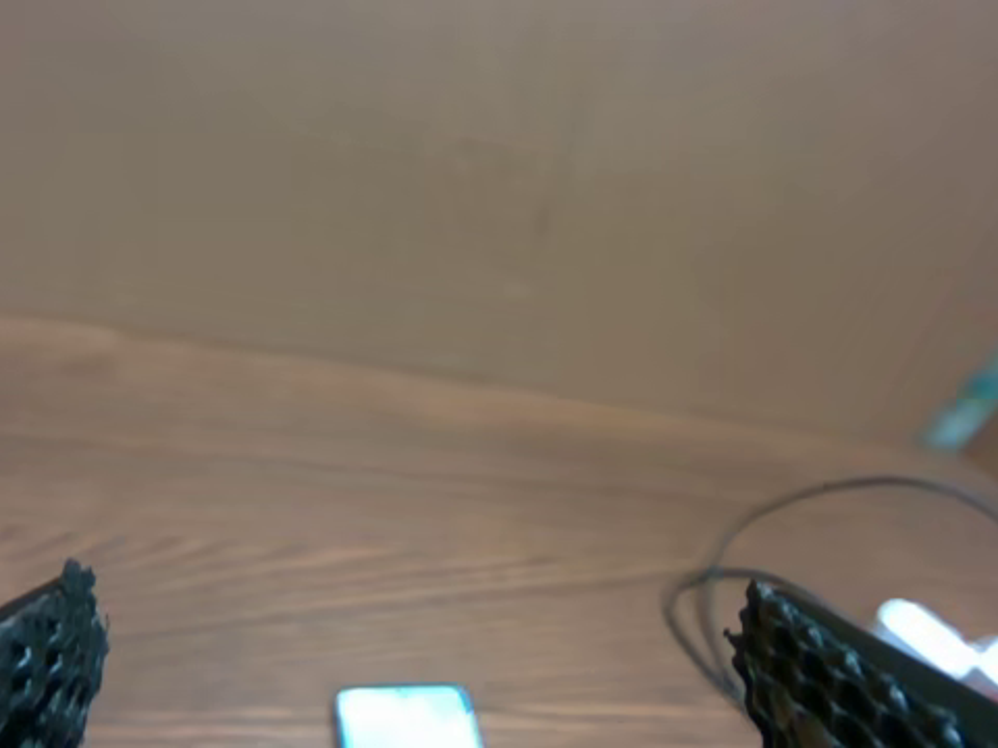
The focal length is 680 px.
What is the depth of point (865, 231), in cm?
74.1
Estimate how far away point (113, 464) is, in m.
0.470
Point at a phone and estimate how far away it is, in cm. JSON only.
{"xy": [416, 715], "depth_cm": 37.2}
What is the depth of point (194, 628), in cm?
38.2
